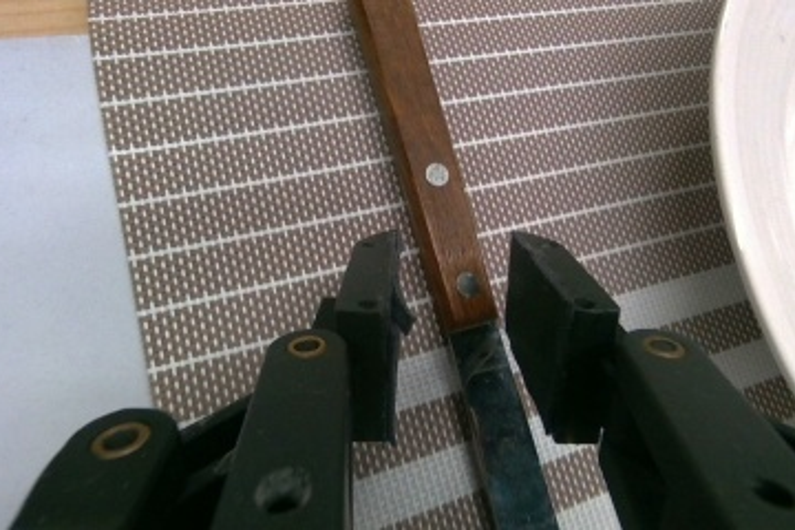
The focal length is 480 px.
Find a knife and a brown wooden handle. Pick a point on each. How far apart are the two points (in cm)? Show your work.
Knife: pixel (509, 458), depth: about 10.9 cm
Brown wooden handle: pixel (394, 60), depth: about 12.4 cm
Offset across the image: about 10.1 cm
Depth offset = 12.4 - 10.9 = 1.5 cm
Total distance = sqrt(offset across the image^2 + depth offset^2) = sqrt(10.1^2 + 1.5^2) = 10.2 cm
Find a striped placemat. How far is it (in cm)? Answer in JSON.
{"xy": [255, 179], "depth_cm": 11.8}
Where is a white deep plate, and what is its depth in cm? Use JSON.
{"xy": [793, 47], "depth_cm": 12.9}
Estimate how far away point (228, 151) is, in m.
0.118
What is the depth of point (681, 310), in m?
0.133
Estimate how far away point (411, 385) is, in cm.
11.4
